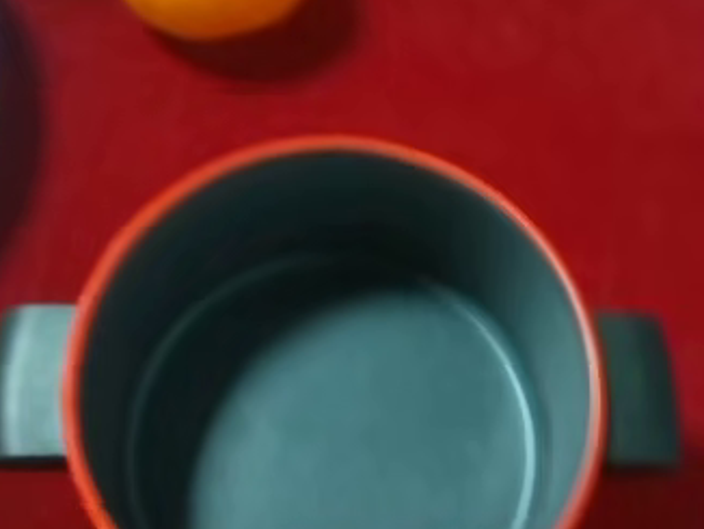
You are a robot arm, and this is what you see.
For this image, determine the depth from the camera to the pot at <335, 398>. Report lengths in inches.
16.6 inches
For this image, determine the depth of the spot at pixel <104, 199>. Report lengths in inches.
17.7 inches
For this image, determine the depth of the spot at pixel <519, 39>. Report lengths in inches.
18.9 inches
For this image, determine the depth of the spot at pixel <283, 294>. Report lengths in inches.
17.1 inches
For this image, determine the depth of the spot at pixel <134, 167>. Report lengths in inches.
17.9 inches
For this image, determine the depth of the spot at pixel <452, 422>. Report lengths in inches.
16.5 inches
